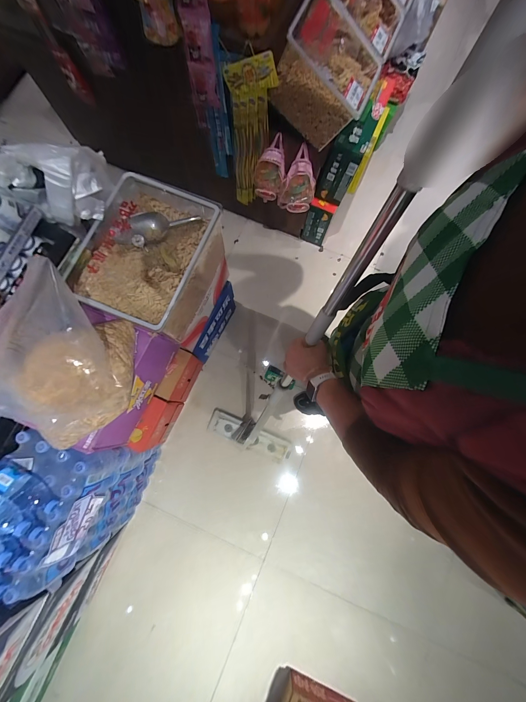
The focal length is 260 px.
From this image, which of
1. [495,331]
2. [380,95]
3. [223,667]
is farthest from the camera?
[223,667]

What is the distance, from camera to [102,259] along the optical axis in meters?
0.723

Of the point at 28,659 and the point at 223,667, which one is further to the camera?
the point at 223,667

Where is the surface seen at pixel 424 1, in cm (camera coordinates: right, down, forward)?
(73.3, -158.8, 118.7)

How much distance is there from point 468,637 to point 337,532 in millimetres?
678

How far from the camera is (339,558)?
1.226 m

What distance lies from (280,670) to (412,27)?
2.945 m

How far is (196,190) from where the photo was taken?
4.459 ft

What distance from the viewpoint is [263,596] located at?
3.823 ft

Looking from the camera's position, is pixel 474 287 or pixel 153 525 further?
pixel 153 525

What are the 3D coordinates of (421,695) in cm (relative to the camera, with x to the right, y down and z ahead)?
(67.4, 146.3, 109.8)

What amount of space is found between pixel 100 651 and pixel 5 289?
4.886ft

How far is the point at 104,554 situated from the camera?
1.025m

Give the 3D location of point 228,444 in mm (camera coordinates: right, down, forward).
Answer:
(-175, 475, 1323)

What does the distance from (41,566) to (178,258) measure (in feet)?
2.999

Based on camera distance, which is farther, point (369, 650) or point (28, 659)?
point (369, 650)

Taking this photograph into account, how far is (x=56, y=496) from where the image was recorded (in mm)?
698

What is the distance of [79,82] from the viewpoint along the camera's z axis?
112.1 cm

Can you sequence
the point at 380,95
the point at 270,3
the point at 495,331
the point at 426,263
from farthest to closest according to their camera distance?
the point at 380,95 → the point at 270,3 → the point at 426,263 → the point at 495,331

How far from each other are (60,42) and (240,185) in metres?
0.840

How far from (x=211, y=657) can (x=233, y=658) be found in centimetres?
9.2

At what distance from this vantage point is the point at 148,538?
3.906 ft

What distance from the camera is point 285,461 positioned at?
122.5cm
